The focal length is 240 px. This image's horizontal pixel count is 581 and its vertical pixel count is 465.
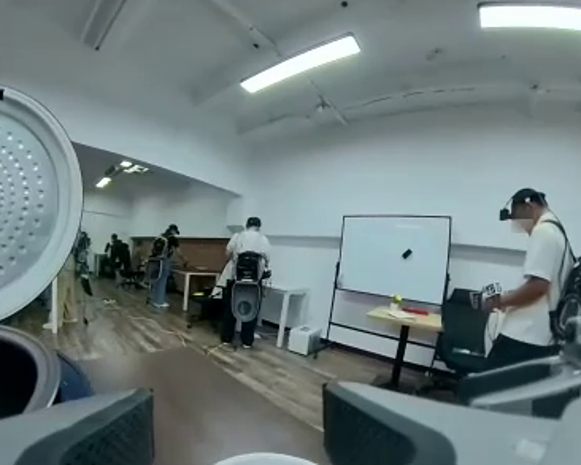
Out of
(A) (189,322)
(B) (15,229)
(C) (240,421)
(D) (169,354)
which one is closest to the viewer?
(B) (15,229)

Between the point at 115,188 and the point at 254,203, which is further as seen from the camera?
the point at 115,188

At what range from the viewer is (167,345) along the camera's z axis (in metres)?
2.135

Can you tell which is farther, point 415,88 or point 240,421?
point 415,88

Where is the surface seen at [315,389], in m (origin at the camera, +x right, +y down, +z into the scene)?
(0.260, 1.327, 1.814)

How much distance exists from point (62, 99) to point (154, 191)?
3535 millimetres

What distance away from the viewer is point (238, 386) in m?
0.484

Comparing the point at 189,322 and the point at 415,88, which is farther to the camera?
the point at 189,322

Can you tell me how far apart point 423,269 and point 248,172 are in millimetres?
2929

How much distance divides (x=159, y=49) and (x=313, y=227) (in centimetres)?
291.7

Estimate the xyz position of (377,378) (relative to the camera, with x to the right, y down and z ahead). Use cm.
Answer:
(92.4, 141.7, 213.9)

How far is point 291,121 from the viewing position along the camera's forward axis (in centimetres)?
333.9

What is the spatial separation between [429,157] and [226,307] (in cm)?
289.2

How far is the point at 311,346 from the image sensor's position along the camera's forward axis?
264.7 centimetres

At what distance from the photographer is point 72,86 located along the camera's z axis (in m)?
1.778

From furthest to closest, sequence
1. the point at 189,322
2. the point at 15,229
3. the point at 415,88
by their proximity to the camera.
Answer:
1. the point at 189,322
2. the point at 415,88
3. the point at 15,229

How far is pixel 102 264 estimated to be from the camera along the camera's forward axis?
13.652ft

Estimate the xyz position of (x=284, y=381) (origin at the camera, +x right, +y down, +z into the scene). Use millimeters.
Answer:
(-5, 1310, 1883)

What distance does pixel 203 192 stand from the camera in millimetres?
4516

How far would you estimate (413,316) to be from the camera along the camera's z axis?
198.6 centimetres

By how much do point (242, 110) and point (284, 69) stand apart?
5.122 ft

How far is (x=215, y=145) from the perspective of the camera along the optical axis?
3408mm

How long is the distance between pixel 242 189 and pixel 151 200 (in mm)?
2766
